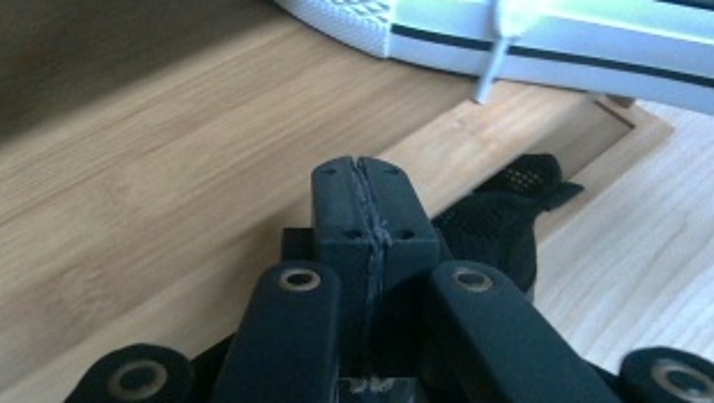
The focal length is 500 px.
the spot at pixel (84,104) observed depth:
14.5 centimetres.
distance from camera to the spot at pixel (351,378):
8.4 centimetres.
the spot at pixel (157,268) depth:
11.7 centimetres.
the spot at pixel (385,344) camera range:
8.3 centimetres.
nearer item, the spot at pixel (517,316) vs the spot at pixel (625,111):
The spot at pixel (517,316).
the spot at pixel (383,206) depth (from camera):
8.7 centimetres.
